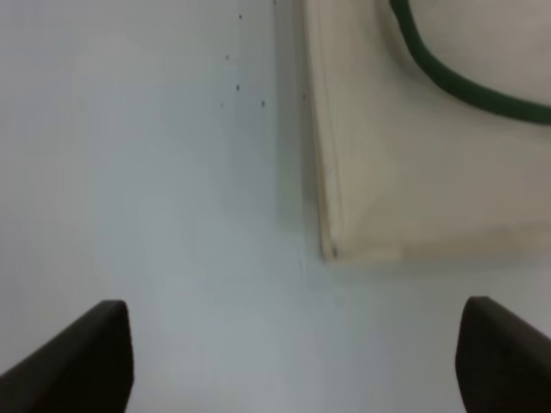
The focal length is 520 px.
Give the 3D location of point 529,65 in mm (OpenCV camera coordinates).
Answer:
(204, -110, 422)

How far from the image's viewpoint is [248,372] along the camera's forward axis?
1.298 feet

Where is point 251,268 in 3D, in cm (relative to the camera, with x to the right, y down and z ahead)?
(-1.8, 5.0, 40.9)

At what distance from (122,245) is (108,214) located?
28mm

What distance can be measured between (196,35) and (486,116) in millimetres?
245

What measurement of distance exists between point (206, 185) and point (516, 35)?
27.8cm

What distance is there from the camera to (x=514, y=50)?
425 millimetres

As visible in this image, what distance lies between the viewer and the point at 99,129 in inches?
17.00

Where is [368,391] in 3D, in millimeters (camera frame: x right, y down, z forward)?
(70, 140, 392)

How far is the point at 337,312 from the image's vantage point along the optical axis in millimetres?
402

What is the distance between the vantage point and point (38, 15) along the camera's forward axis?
17.74 inches

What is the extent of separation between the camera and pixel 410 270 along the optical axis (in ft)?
1.336

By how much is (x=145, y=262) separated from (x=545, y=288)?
309mm

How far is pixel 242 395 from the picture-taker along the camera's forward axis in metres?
0.393

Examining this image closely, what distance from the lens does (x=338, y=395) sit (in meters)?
0.392

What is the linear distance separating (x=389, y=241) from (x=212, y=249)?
13.7 centimetres

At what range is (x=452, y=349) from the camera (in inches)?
15.61

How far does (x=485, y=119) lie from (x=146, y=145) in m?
0.270
